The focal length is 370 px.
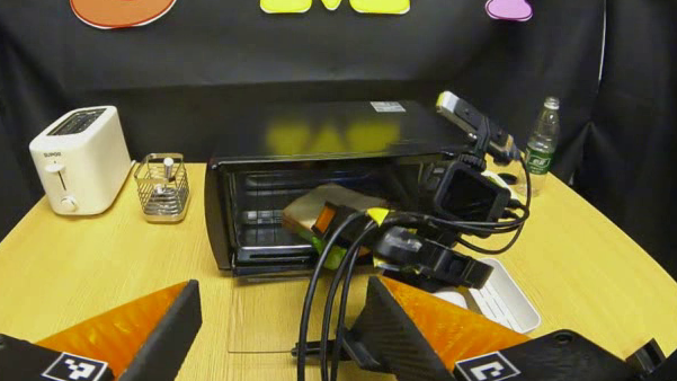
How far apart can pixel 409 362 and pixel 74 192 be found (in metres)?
0.568

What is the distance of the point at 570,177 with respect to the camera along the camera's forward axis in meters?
1.015

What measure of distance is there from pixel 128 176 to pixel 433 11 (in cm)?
76.0

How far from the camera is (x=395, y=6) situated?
0.672m

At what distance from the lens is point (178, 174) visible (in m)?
0.513

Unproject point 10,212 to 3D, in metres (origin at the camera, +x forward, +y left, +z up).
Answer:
(0.655, 0.844, -0.114)

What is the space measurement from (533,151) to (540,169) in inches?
1.62

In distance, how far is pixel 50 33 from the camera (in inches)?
20.21

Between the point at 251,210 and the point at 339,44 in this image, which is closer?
the point at 251,210

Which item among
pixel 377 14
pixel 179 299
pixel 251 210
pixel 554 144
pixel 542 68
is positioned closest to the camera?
pixel 179 299

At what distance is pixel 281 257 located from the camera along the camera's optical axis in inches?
17.39

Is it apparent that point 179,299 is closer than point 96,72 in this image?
Yes

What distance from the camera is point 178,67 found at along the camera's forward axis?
0.630 meters

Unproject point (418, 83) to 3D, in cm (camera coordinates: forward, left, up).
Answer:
(76.2, -18.6, 26.4)

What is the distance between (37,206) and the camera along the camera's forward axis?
0.490 metres

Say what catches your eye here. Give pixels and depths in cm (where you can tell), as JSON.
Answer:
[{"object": "sandwich", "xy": [319, 206]}, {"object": "plastic bottle", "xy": [542, 138], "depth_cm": 56.8}, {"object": "white toaster", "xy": [81, 158], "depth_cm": 44.2}, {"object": "small wire basket", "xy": [161, 185]}, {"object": "white tray", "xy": [500, 294], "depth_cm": 40.9}, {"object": "black electric oven", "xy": [337, 131], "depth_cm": 43.4}]

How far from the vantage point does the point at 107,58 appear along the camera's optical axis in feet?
1.909

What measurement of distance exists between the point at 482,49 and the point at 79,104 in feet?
3.109
